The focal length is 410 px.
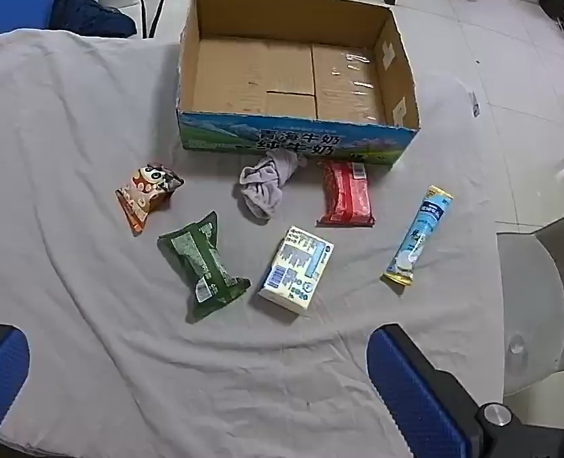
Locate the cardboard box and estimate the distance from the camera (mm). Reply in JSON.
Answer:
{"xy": [298, 137], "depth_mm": 530}

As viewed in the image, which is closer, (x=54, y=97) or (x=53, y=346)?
(x=53, y=346)

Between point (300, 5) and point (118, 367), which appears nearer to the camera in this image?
point (118, 367)

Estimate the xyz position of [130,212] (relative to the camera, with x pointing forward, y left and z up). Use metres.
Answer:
(0.516, 0.200, 0.020)

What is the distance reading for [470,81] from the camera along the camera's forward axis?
5.479ft

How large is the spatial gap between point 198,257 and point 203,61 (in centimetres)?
34.0

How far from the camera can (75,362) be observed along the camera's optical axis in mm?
444

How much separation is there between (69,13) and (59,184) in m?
0.694

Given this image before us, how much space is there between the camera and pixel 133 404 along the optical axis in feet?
1.445

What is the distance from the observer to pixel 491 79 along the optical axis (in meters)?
1.706

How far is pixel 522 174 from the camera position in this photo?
5.059 ft

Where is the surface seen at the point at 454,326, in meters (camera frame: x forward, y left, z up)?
(0.539, -0.252, -0.139)

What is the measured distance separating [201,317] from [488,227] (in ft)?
1.515

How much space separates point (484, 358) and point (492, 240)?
0.184 m

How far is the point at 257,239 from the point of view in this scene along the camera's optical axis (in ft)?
1.768

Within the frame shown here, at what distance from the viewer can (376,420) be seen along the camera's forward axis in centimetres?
47.9

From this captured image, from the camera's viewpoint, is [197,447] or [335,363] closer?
[197,447]

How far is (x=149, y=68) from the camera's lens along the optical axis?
1.995 feet
